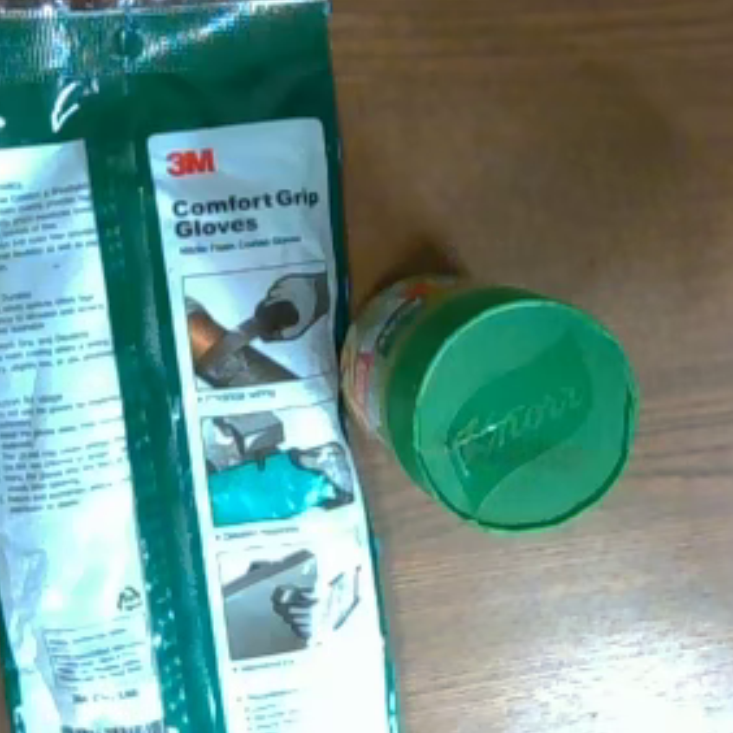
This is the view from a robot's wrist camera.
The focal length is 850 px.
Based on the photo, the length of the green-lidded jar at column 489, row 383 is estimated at 0.09 m.
